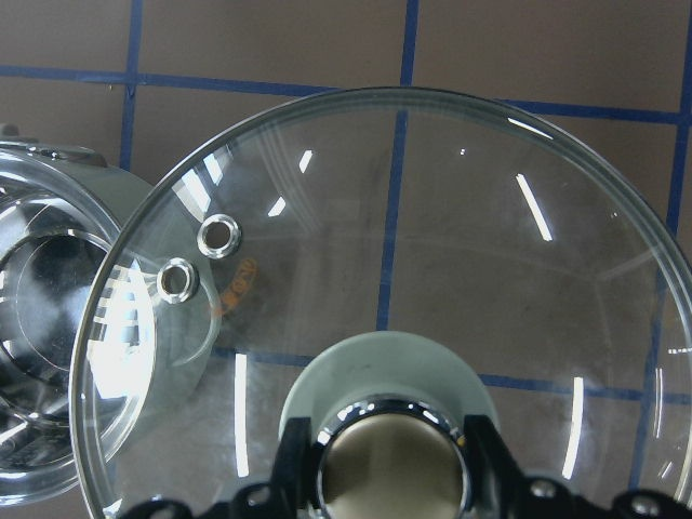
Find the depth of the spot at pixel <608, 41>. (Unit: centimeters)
Somewhere near 41.2 cm.

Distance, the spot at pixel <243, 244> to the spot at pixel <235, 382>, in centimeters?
My estimate is 7.0 cm.

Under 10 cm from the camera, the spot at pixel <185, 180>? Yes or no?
No.

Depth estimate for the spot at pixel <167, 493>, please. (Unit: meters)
Looks like 0.212 m.

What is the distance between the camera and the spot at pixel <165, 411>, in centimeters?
I'd say 22.0 cm.

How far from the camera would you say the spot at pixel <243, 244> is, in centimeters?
Looks like 22.3 cm.

